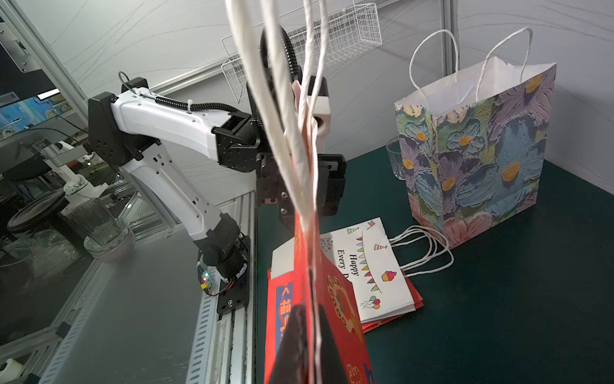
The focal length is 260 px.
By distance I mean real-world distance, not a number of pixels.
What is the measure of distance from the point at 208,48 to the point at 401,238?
25.46 inches

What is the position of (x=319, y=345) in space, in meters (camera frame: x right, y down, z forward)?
(0.004, 0.039, 0.074)

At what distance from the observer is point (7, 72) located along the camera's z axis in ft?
2.103

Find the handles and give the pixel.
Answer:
[277, 66]

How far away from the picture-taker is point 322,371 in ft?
0.220

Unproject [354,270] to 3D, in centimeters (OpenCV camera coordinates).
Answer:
(9.4, 14.2, 53.0)

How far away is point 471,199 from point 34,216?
207.7 centimetres

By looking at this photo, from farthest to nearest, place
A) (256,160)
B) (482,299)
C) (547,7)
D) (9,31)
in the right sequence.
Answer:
1. (9,31)
2. (547,7)
3. (482,299)
4. (256,160)

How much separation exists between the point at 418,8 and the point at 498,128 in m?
0.490

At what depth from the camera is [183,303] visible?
63.0cm

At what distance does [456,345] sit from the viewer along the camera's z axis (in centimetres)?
41.3

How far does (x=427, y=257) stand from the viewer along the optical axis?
524mm

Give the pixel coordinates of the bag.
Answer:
(341, 299)

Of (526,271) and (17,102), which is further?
(17,102)

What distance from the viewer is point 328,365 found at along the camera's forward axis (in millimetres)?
69

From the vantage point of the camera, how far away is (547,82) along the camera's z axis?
39.5 cm

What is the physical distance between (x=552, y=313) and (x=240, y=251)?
1.942ft

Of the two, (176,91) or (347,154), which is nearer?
(176,91)

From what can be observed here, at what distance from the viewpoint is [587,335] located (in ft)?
1.232
